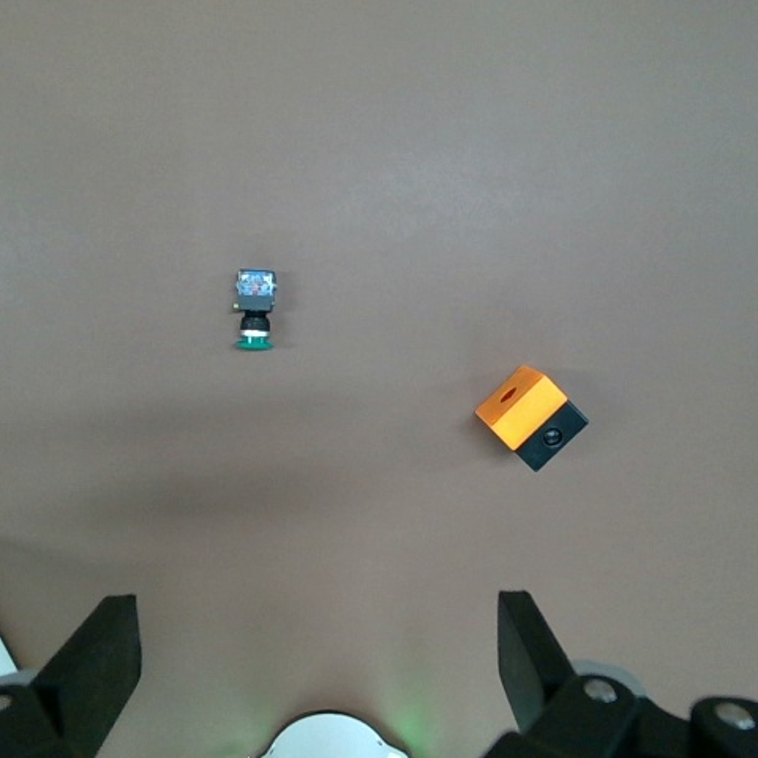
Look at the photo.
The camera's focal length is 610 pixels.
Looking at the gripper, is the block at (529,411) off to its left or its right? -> Right
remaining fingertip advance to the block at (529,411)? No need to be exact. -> Approximately 16 inches
